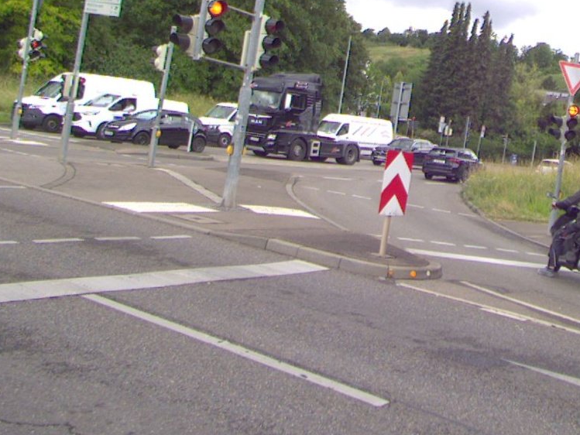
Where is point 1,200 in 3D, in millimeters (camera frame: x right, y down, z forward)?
(-3750, -257, 11226)

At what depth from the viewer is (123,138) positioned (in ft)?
94.8

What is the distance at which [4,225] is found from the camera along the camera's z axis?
9.15 meters

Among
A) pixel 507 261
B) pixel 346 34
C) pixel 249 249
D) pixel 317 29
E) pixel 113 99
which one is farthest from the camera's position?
pixel 346 34

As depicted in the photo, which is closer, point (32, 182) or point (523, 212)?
point (32, 182)

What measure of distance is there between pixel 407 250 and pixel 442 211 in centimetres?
881

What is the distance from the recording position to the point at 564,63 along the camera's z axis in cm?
1670

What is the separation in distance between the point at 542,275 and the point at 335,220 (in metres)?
4.27

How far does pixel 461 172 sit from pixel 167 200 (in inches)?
784

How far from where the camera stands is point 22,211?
10.5 m

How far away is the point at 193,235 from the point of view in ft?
32.8

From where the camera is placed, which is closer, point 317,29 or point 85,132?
point 85,132

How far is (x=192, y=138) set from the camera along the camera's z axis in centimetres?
2740

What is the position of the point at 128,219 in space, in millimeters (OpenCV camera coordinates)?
(-2054, 0, 10773)

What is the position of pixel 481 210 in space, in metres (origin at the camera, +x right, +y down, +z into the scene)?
(5.23, -0.15, 20.51)

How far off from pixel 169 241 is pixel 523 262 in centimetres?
573

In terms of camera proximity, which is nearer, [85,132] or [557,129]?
[85,132]

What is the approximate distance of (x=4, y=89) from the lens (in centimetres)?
4733

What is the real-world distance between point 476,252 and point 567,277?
1.91 meters

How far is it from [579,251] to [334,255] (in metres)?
3.89

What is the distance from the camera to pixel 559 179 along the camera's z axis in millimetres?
24470

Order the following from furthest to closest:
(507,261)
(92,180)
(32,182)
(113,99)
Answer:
(113,99) → (92,180) → (32,182) → (507,261)

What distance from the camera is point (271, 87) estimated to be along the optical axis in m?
33.3
